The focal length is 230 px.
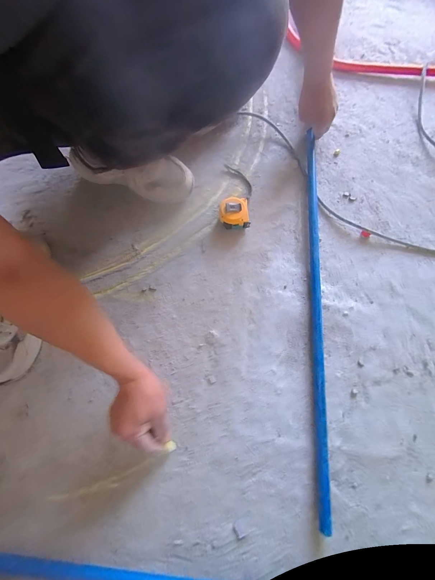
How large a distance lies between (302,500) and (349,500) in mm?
80

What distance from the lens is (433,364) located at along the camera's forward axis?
0.451 metres

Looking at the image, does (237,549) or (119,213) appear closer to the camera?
(237,549)

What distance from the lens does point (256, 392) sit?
43.4 centimetres

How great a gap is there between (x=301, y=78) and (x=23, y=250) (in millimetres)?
815

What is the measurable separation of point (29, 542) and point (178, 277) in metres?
0.510

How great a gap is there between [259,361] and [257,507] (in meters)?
0.236

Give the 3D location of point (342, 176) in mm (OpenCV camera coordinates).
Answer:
(318, -287, 583)

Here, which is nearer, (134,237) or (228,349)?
(228,349)

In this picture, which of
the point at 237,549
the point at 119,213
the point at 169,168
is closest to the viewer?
the point at 237,549

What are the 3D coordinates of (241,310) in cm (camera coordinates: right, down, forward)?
(5.0, 4.3, 47.8)

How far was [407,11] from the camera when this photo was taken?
764 millimetres

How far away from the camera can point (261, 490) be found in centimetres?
39.5

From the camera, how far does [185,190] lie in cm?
52.2

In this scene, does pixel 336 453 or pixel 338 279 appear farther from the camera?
pixel 338 279

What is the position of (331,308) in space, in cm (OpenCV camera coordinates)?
(23.8, 3.8, 48.2)

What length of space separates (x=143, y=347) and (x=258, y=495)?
0.329 meters

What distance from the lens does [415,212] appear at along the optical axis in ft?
1.827

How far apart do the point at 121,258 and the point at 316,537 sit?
621 millimetres

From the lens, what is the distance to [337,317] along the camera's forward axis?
477 mm

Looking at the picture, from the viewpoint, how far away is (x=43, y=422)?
42.9 centimetres

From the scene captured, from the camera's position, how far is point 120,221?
22.31 inches

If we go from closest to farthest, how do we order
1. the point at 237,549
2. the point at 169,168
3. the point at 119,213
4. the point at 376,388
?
the point at 237,549 < the point at 376,388 < the point at 169,168 < the point at 119,213
